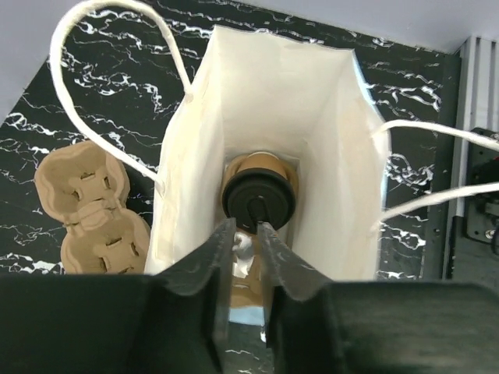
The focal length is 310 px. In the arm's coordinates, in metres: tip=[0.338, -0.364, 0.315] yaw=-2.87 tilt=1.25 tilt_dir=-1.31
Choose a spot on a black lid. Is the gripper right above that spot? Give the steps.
Black lid: pixel (257, 195)
Going straight down, the gripper lands at: (242, 283)
Error right in the image ≈ 0.015 m
Error up in the image ≈ 0.088 m
Image right, in the arm's axes = (cos(yaw), sin(yaw)) = (cos(-2.87), sin(-2.87)) = (-0.963, -0.268)
Image up, in the arm's axes = (-sin(yaw), cos(yaw)) = (0.268, -0.963)
Move = error right × image right + error up × image up = 0.015 × (-0.963, -0.268) + 0.088 × (0.268, -0.963) = (0.009, -0.089) m
New position = tip + move = (0.338, -0.364) + (0.009, -0.089) = (0.347, -0.453) m
Length of the move = √(0.009² + (-0.089)²) = 0.089 m
Lined up (within 0.02 m)? 0.089 ≥ 0.02, so no
